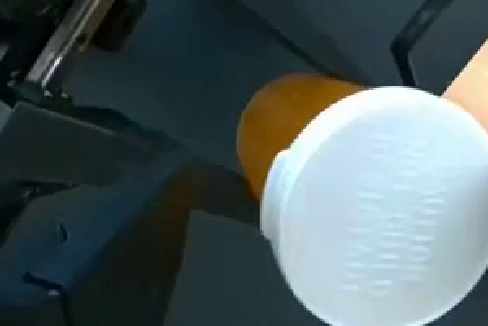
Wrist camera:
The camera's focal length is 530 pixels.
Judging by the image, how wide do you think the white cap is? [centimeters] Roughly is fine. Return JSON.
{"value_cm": 4}
